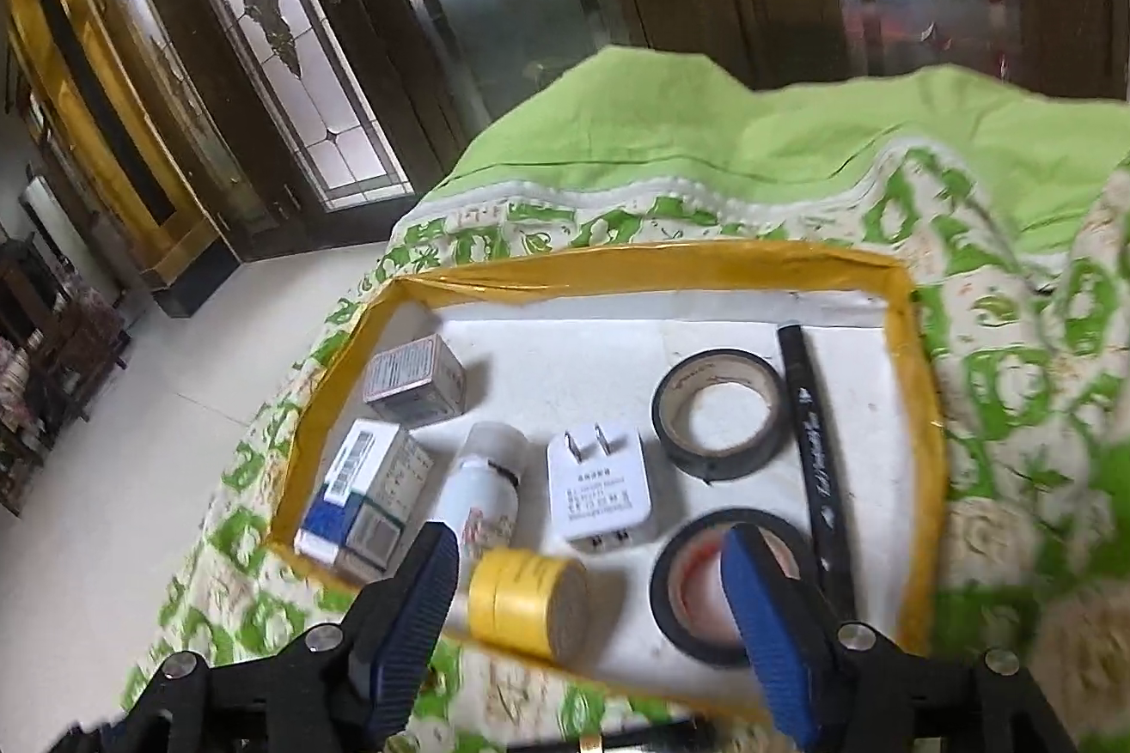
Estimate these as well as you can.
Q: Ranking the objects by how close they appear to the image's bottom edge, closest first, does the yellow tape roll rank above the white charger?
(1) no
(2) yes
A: 2
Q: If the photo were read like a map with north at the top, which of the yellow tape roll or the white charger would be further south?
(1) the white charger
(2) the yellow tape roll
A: 2
